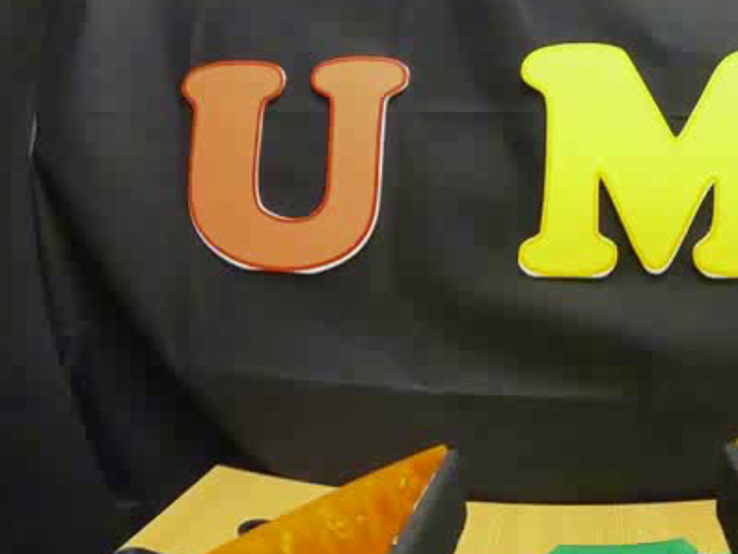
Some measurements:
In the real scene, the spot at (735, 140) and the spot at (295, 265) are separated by 55.2 cm, point to point.
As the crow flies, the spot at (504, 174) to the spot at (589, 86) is 15.0 cm.
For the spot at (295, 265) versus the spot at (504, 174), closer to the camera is the spot at (504, 174).
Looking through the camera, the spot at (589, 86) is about 60.1 cm away.
